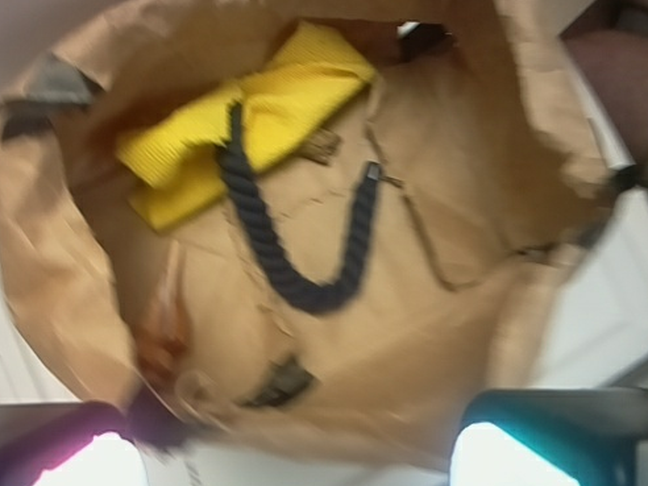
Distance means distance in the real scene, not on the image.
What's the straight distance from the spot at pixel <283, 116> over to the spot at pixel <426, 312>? 14.2 centimetres
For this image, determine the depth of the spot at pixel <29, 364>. 22.5 centimetres
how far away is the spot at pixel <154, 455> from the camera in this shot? 22.5 centimetres
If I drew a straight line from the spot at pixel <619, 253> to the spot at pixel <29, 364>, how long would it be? 37.6 centimetres
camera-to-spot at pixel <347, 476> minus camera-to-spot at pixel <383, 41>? -4.3 centimetres
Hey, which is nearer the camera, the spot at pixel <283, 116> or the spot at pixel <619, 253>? the spot at pixel <283, 116>
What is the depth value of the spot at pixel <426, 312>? 26.2 centimetres
